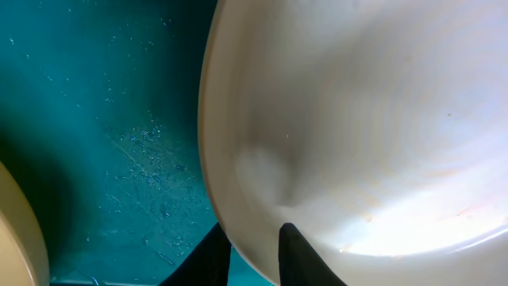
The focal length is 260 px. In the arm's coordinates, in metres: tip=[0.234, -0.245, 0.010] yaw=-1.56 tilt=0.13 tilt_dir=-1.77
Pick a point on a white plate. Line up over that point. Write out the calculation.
White plate: pixel (353, 98)
Where the gripper would land: (251, 224)
Error right in the image ≈ 0.036 m
Error up in the image ≈ 0.046 m
Image right, in the arm's axes = (cos(yaw), sin(yaw)) = (cos(-1.56), sin(-1.56)) = (0.011, -1.000)
Image up, in the arm's axes = (-sin(yaw), cos(yaw)) = (1.000, 0.011)
Move = error right × image right + error up × image up = 0.036 × (0.011, -1.000) + 0.046 × (1.000, 0.011) = (0.046, -0.035) m
Target = tip + move = (0.234, -0.245) + (0.046, -0.035) = (0.280, -0.280) m
Length of the move = √(0.046² + (-0.035)²) = 0.058 m
Lined up already (within 0.02 m)? 0.058 ≥ 0.02, so no
